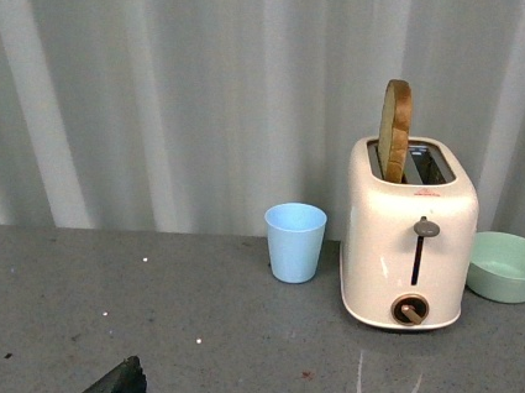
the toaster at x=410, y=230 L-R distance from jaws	right 9.8 centimetres
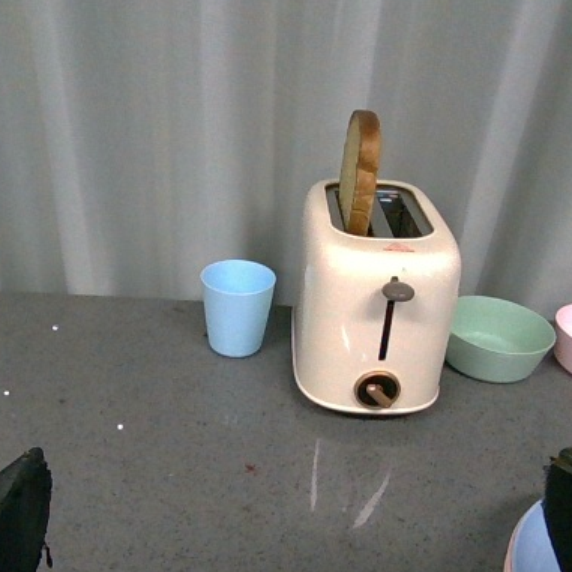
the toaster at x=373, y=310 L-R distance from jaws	right 10.0 centimetres
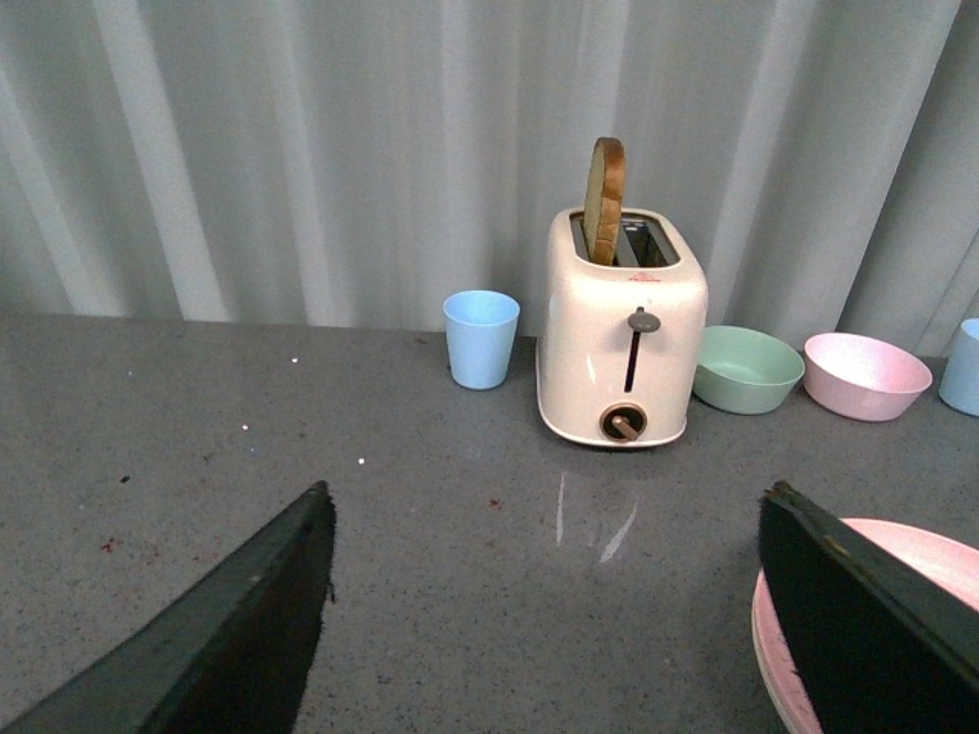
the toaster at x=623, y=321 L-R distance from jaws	right 9.8 centimetres
